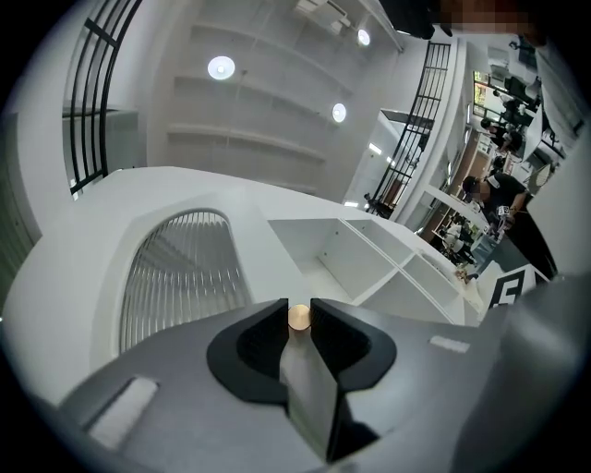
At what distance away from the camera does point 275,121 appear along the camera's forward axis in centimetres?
334.8

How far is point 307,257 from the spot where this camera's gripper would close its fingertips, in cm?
53.5

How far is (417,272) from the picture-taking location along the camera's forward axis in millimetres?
531

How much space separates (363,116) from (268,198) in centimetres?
516.7

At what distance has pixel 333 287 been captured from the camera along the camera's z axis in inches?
22.34

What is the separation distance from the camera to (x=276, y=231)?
0.45 meters

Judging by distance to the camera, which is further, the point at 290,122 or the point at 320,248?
the point at 290,122

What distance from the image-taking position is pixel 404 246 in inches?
23.21

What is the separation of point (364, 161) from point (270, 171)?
3.58m

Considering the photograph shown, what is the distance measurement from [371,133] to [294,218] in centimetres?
569.6

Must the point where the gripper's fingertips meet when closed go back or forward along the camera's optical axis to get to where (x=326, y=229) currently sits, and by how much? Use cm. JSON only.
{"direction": "forward", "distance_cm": 47.5}

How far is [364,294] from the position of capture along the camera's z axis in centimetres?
27.4

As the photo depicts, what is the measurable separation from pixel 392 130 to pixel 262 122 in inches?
205.01

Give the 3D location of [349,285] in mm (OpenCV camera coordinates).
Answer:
(224, 224, 553)

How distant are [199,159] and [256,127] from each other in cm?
178.3

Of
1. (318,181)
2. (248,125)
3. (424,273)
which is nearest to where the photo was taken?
(424,273)

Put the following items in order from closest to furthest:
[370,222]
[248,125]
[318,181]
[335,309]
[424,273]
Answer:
[335,309] < [424,273] < [370,222] < [248,125] < [318,181]

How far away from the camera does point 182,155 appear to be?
2790mm

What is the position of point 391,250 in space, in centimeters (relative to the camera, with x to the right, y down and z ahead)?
(49.4, 9.0, 64.1)

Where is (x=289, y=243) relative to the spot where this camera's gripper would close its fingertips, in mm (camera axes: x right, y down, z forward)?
(-36, -17, 405)

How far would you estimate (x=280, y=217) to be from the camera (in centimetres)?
44.1

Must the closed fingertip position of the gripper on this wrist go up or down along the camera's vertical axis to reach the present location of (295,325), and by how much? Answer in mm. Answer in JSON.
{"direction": "down", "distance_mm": 24}

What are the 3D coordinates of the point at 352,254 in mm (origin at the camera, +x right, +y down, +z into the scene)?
(223, 85, 537)

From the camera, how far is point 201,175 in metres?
1.26

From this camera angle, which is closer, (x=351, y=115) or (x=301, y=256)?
(x=301, y=256)

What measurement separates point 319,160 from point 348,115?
1.87 meters

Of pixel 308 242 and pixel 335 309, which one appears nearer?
pixel 335 309
